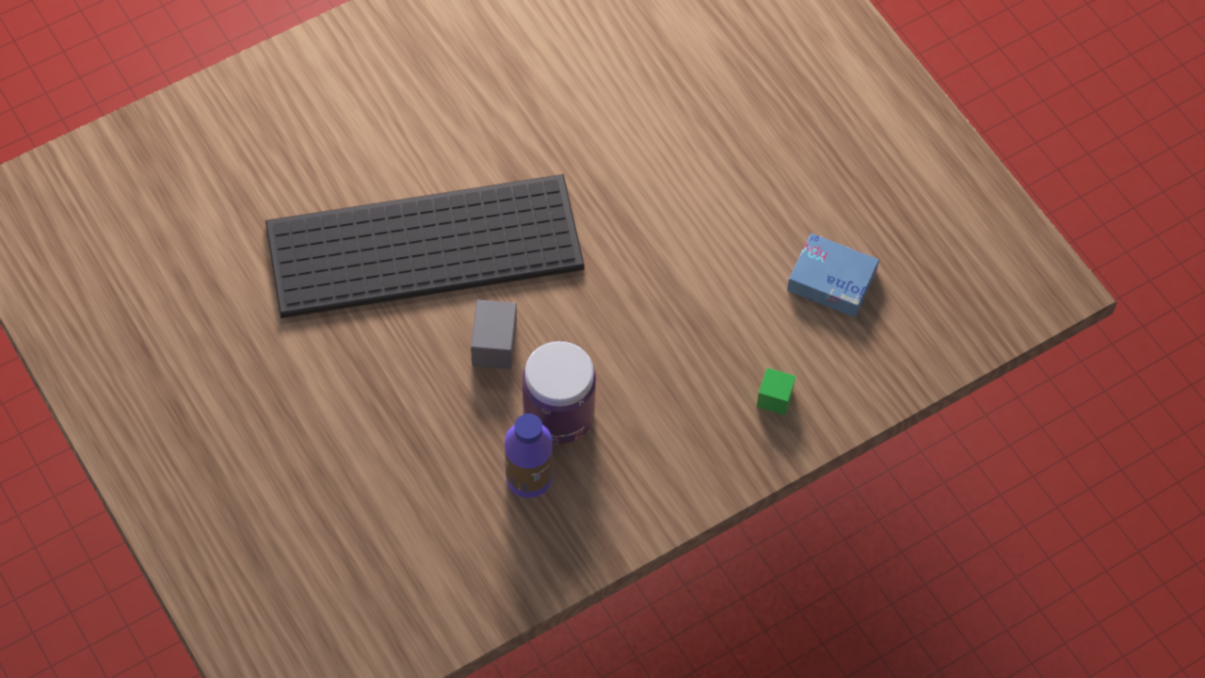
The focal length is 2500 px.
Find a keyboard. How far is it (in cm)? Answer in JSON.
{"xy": [423, 246], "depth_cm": 291.9}
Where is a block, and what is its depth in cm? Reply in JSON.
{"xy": [493, 334], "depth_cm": 283.0}
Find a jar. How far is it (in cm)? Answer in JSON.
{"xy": [560, 390], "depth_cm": 273.1}
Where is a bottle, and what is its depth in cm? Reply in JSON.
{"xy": [528, 457], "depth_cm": 270.2}
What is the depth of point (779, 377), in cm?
282.4
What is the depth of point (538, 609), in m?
2.72
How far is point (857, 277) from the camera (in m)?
2.90
